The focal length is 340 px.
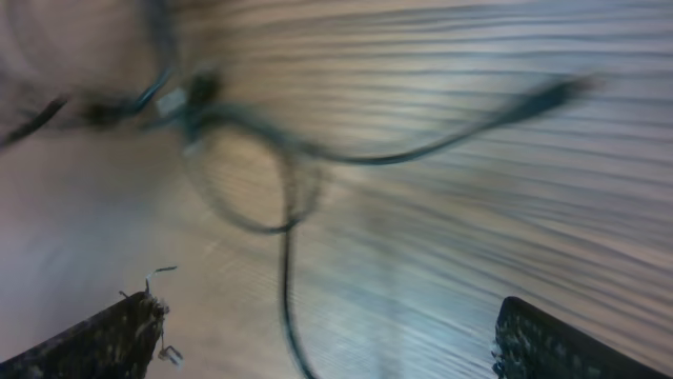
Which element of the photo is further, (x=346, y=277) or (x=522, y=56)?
(x=346, y=277)

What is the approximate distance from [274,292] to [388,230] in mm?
98

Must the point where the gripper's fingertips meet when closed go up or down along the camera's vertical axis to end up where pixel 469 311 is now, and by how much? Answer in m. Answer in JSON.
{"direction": "down", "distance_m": 0.035}

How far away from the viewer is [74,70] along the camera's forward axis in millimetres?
291

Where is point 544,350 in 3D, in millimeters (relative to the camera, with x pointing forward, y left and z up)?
(75, -47, -36)

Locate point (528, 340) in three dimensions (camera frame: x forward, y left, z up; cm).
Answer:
(8.1, -4.7, -3.7)

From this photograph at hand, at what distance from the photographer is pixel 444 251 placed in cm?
19.2

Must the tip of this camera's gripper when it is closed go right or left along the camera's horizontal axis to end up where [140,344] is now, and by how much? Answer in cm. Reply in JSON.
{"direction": "left", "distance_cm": 4.7}

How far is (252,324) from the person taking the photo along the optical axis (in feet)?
0.84

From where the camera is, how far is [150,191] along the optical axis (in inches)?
10.91

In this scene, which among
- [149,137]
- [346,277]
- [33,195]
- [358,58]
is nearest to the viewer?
[358,58]

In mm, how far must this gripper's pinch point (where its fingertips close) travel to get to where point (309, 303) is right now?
146

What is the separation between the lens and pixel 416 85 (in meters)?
0.18

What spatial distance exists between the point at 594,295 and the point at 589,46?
118 millimetres

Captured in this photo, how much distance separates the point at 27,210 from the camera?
35.6cm

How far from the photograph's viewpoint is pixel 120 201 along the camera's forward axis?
11.59 inches

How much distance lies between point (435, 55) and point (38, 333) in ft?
1.65

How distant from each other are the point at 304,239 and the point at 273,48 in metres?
0.12

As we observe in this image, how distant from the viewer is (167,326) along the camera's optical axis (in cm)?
29.6

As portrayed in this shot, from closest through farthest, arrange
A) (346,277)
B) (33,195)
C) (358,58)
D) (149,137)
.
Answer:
(358,58)
(346,277)
(149,137)
(33,195)

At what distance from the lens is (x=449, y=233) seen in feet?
0.62

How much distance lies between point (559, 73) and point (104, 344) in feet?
0.64

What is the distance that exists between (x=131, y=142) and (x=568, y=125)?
0.983 feet

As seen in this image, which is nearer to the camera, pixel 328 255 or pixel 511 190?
pixel 511 190

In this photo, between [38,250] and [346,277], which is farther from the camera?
[38,250]

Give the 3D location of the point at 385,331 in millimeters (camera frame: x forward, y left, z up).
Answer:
(214, -32, -90)

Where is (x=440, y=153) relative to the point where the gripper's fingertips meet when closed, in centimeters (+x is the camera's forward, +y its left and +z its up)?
(8.9, -5.7, 5.3)
